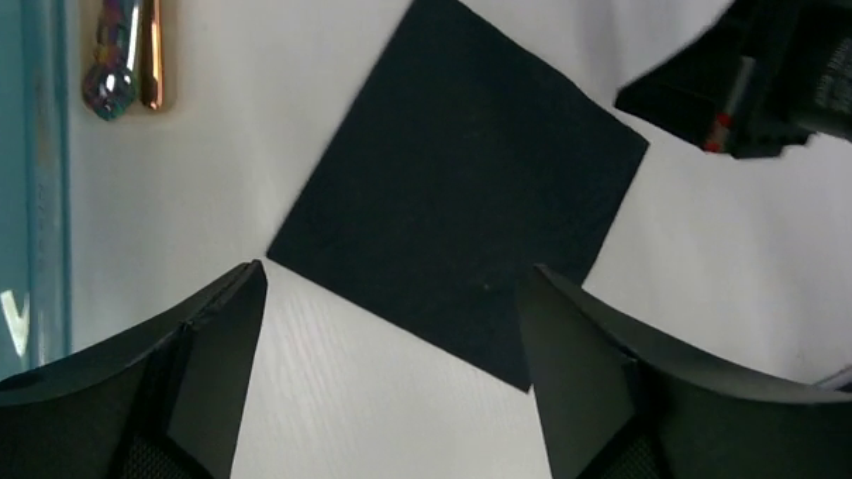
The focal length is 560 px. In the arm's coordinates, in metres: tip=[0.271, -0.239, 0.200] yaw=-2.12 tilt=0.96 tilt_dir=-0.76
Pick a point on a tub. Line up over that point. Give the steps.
Tub: at (7, 85)
Going straight down, the gripper lands at: (302, 260)
Gap right in the image ~ -0.152 m
Gap up in the image ~ 0.091 m
Image right, in the arm's axes = (cos(yaw), sin(yaw)) = (cos(-2.12), sin(-2.12)) = (-0.522, -0.853)
Image up, in the arm's axes = (-sin(yaw), cos(yaw)) = (0.853, -0.522)
Move = gap right * image right + gap up * image up = -0.152 * (-0.522, -0.853) + 0.091 * (0.853, -0.522) = (0.157, 0.082) m
Goal = tip + move = (0.271, -0.239) + (0.157, 0.082) = (0.428, -0.157) m
Length of the move = sqrt(0.157**2 + 0.082**2) = 0.177 m
Already lined up (within 0.02 m)? 0.177 >= 0.02, so no
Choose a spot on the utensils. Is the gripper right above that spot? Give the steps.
Utensils: at (127, 0)
Going straight down, the gripper lands at: (302, 260)
Gap right in the image ~ -0.094 m
Gap up in the image ~ 0.137 m
Image right, in the arm's axes = (cos(yaw), sin(yaw)) = (cos(-2.12), sin(-2.12)) = (-0.522, -0.853)
Image up, in the arm's axes = (-sin(yaw), cos(yaw)) = (0.853, -0.522)
Move = gap right * image right + gap up * image up = -0.094 * (-0.522, -0.853) + 0.137 * (0.853, -0.522) = (0.166, 0.009) m
Goal = tip + move = (0.271, -0.239) + (0.166, 0.009) = (0.437, -0.230) m
Length of the move = sqrt(0.166**2 + 0.009**2) = 0.166 m
Lined up (within 0.02 m)? 0.166 >= 0.02, so no
